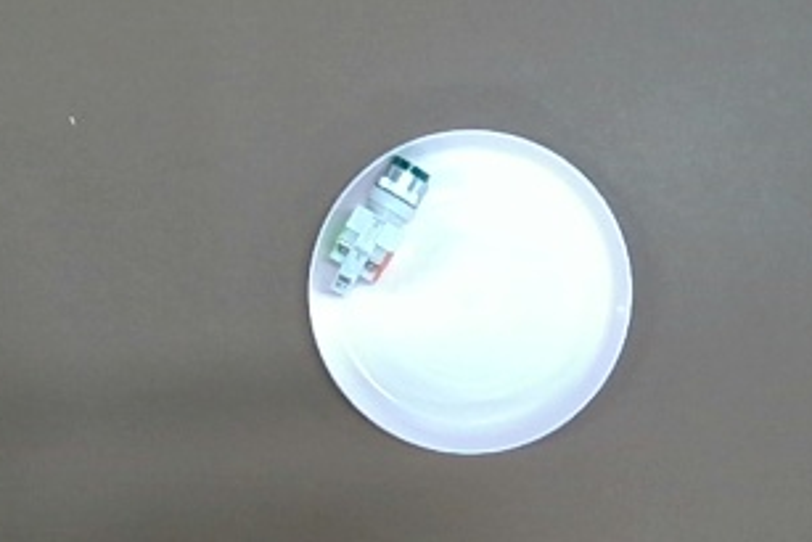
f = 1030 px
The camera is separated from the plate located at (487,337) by 60 cm.
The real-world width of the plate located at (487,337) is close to 19 cm.
